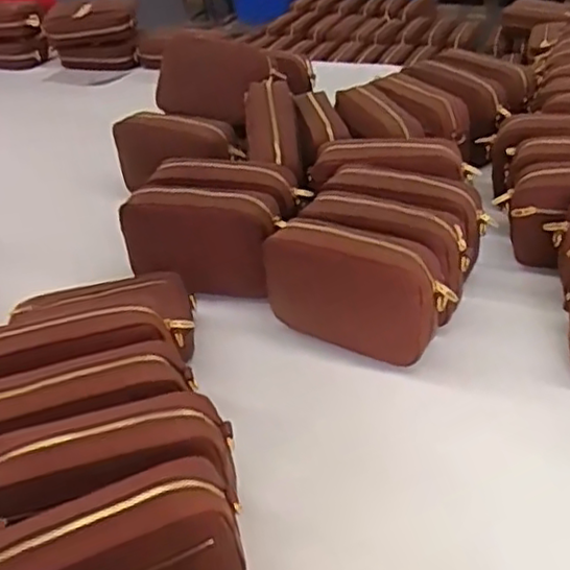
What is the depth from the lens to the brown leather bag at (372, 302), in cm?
74.9
